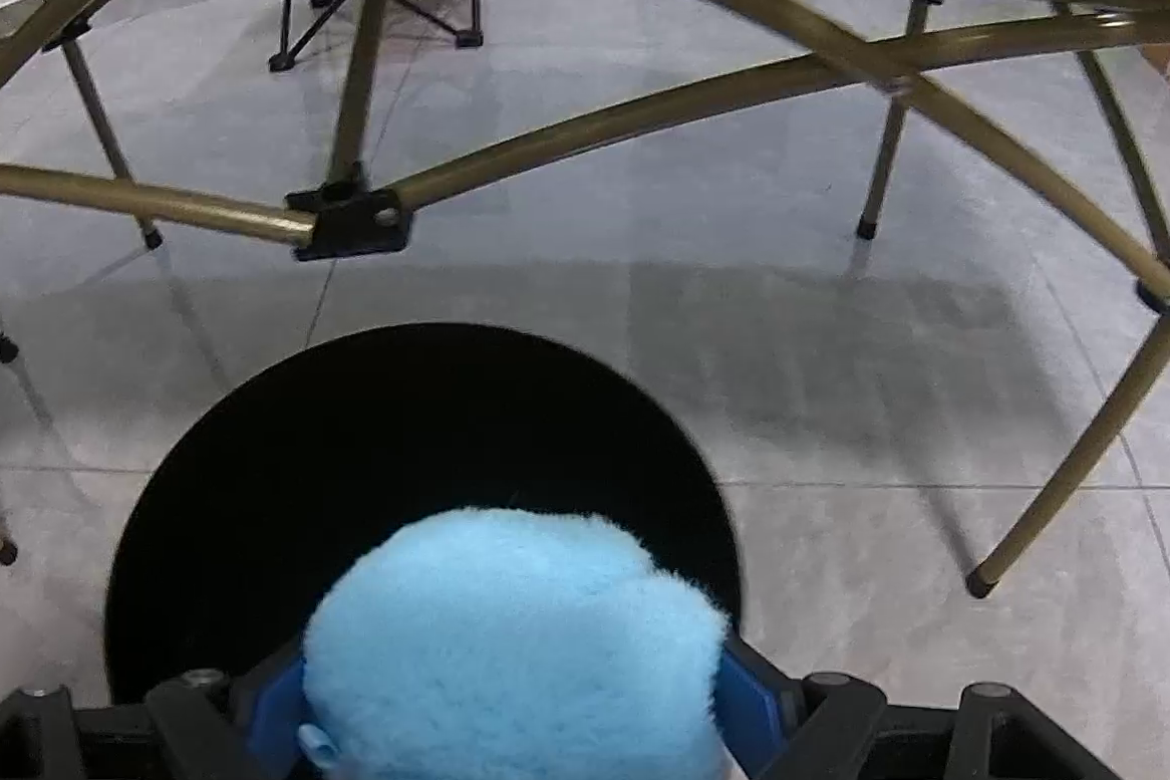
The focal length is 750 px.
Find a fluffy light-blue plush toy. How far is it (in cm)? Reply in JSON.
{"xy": [517, 666], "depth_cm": 10.8}
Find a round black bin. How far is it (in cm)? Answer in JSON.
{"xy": [416, 485], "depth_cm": 36.2}
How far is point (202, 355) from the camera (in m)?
0.681
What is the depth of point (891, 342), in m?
0.645
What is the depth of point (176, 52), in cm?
117.3
